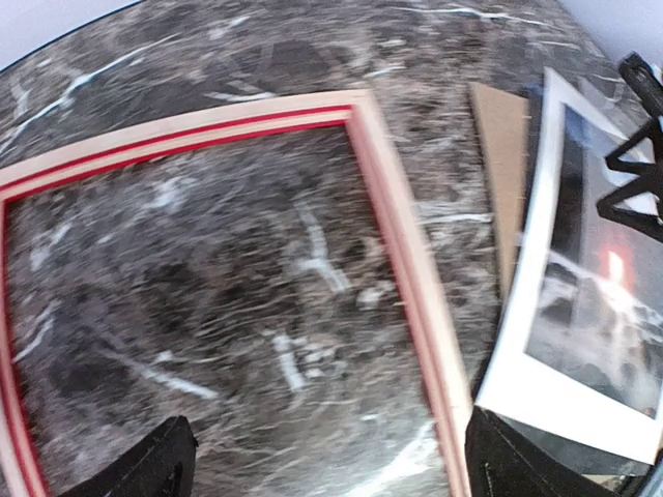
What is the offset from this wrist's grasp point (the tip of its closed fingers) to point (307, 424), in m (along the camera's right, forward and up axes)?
(-0.013, 0.120, -0.059)

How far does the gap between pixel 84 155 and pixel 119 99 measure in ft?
0.210

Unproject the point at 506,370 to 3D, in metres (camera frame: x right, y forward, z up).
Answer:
(0.143, 0.241, -0.094)

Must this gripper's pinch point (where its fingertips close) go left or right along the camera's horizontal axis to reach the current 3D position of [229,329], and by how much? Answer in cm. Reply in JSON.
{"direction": "left", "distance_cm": 6.3}

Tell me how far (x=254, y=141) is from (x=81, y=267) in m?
0.159

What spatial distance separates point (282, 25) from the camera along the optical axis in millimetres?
296

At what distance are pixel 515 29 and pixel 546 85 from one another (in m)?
0.101

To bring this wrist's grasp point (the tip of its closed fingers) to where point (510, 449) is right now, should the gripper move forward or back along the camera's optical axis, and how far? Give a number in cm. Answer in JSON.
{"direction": "back", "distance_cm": 2.6}

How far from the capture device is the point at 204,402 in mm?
206

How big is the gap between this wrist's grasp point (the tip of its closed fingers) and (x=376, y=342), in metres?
0.145

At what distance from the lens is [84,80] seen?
0.250 m

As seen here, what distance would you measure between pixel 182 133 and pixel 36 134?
151 millimetres

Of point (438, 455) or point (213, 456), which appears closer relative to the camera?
point (213, 456)

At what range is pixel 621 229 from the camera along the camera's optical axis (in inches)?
11.87

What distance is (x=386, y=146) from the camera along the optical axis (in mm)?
253

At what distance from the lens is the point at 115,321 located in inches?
8.21

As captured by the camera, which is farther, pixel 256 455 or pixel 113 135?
pixel 113 135

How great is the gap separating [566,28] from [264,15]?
48.6cm

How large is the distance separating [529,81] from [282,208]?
333 millimetres

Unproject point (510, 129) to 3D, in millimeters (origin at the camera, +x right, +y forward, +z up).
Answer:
(184, 302, 118)

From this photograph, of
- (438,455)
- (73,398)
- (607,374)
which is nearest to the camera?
(73,398)

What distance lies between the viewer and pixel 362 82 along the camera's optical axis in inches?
11.41

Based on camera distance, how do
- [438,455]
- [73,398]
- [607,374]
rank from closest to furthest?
[73,398] < [438,455] < [607,374]

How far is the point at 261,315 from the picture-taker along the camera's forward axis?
0.742ft

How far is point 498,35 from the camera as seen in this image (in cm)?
35.3

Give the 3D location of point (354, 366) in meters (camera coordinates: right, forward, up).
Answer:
(0.021, 0.227, -0.077)

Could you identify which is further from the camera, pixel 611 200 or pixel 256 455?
pixel 611 200
